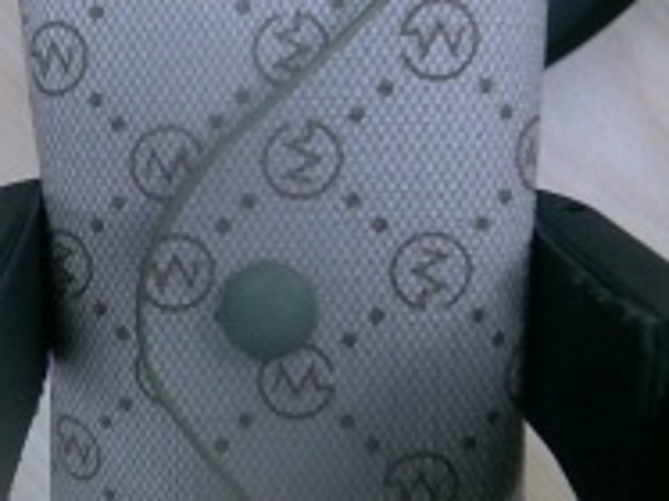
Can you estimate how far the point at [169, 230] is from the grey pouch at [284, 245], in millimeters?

12 millimeters

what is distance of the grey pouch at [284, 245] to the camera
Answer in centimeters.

8.1 centimeters

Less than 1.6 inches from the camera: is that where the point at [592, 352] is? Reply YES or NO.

NO

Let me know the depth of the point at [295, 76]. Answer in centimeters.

7.7 centimeters

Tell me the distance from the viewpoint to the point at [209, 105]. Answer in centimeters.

7.9 centimeters

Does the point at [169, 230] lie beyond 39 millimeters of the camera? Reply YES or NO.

YES

